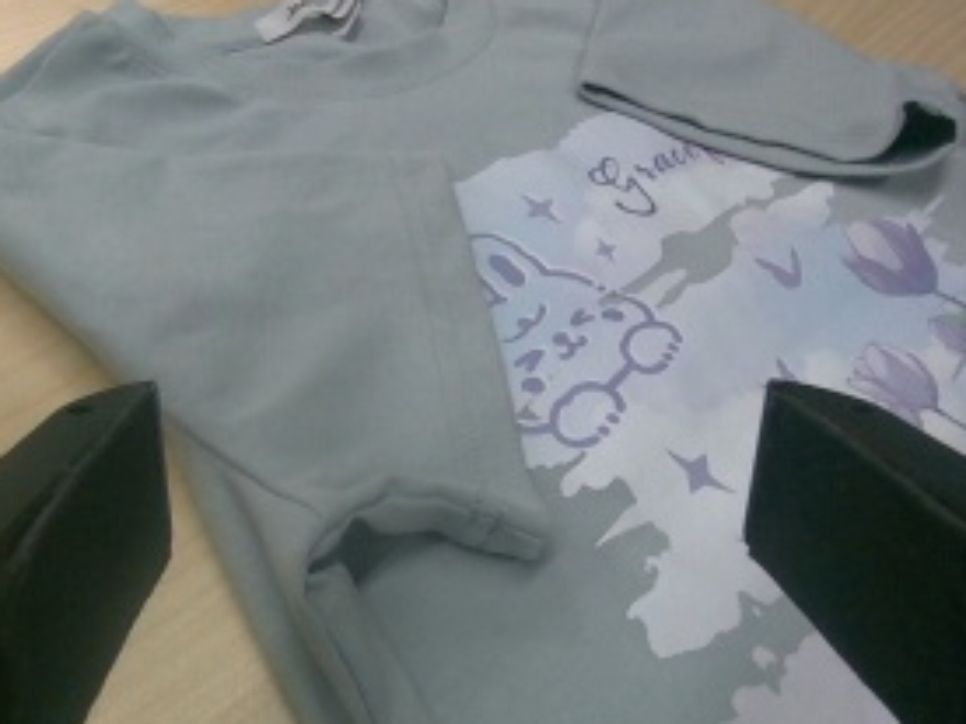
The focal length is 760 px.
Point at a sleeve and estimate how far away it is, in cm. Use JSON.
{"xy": [708, 64], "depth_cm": 29.8}
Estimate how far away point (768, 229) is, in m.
0.244
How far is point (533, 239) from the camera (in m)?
0.233
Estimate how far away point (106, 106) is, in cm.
24.2
